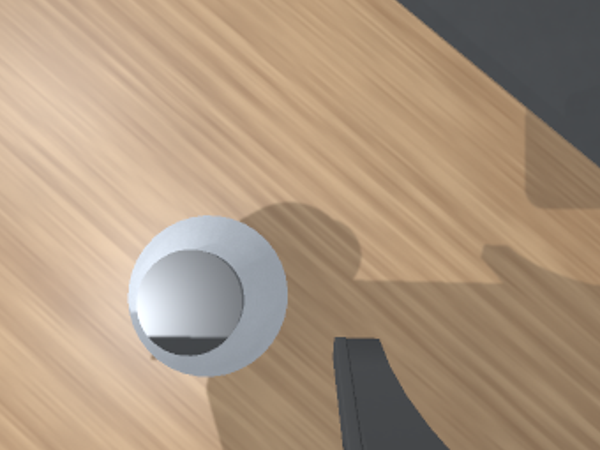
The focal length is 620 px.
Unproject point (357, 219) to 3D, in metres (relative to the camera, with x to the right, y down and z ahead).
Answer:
(0.032, -0.003, 0.344)

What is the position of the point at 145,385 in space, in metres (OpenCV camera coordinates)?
(-0.083, 0.086, 0.333)

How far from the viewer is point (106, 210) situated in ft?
1.112

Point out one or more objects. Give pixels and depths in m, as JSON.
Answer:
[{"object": "bottle", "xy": [207, 295], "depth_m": 0.177}]

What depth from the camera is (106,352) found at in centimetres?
33.4

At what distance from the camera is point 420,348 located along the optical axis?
0.341 metres

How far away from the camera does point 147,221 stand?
33.9 centimetres

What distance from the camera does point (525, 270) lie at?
34.6 cm

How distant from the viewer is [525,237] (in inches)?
13.68

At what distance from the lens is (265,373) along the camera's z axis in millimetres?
336

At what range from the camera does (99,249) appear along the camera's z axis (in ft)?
1.107
